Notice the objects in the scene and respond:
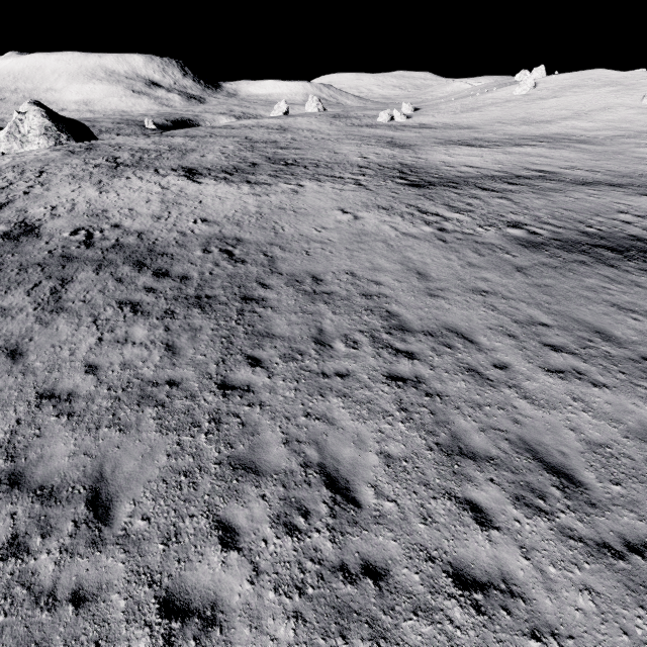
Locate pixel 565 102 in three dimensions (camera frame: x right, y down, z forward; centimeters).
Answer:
(4432, -4044, 5922)

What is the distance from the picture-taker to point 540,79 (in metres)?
73.1

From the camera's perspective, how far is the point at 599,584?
464 cm

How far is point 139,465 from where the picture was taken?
6102mm

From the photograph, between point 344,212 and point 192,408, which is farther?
point 344,212

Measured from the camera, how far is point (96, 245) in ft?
49.3

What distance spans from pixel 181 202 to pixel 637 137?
55.7 meters

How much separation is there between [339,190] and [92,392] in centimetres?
2099

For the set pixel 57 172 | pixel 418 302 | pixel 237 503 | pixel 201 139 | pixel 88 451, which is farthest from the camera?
pixel 201 139

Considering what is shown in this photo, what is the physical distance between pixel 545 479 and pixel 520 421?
132 centimetres

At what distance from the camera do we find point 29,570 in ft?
15.6

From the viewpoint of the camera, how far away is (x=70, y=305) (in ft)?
35.1

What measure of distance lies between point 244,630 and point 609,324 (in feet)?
39.6

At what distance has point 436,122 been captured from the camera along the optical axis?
210 ft

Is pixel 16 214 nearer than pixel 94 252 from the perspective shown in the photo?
No

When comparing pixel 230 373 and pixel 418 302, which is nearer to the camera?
pixel 230 373

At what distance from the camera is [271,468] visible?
6.06m

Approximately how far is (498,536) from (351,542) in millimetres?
2356

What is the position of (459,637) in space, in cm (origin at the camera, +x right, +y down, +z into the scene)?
(176, 406, 418)

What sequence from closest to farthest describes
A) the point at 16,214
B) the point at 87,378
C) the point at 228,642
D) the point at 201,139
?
the point at 228,642 < the point at 87,378 < the point at 16,214 < the point at 201,139

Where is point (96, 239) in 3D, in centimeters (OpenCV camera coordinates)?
(-1099, -409, 1566)

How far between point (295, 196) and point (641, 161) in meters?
36.3

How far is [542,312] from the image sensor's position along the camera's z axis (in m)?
10.5
